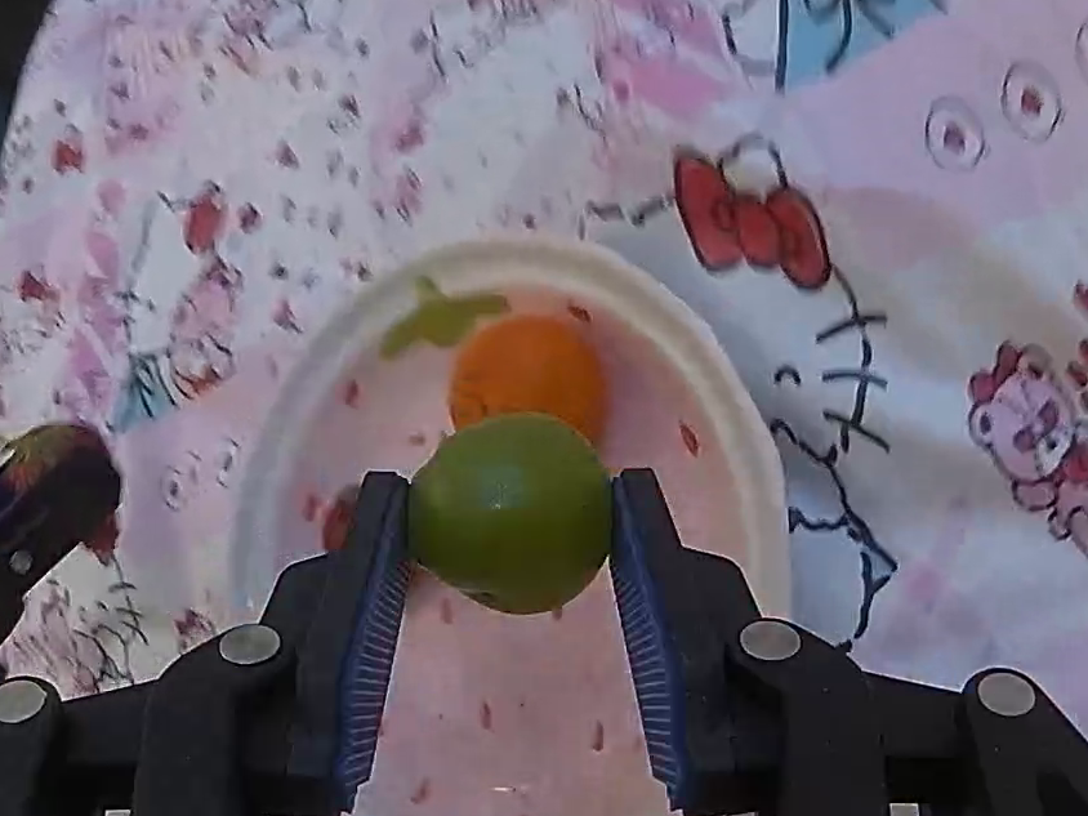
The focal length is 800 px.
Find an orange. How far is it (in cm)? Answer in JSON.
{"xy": [530, 362], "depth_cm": 20.6}
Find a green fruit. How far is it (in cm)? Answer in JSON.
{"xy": [509, 514], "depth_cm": 11.4}
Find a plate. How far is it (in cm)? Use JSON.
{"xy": [509, 793], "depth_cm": 19.7}
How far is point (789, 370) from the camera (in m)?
0.180
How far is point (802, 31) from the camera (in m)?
0.198
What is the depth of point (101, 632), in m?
0.323
